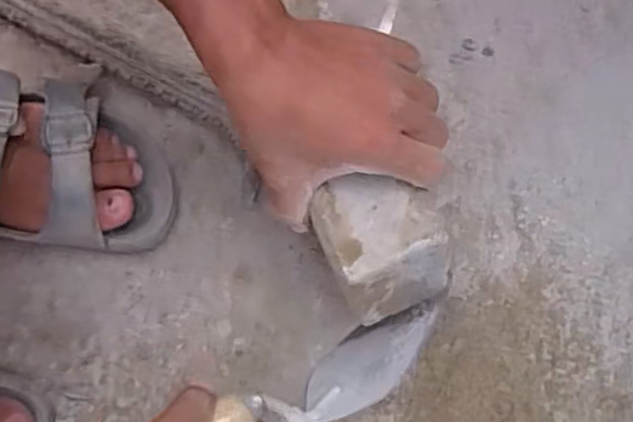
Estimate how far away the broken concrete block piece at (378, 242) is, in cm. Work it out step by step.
Opposite edges: (350, 174), (409, 310)
True size ≈ 8.9 cm
Size in the image = √((409 - 350)² + (310 - 174)²) = 148 px
Focal length ≈ 710 px
Distance from the camera = focal length × true size / size in the image = 710 × 8.9 / 148 = 42.7 cm
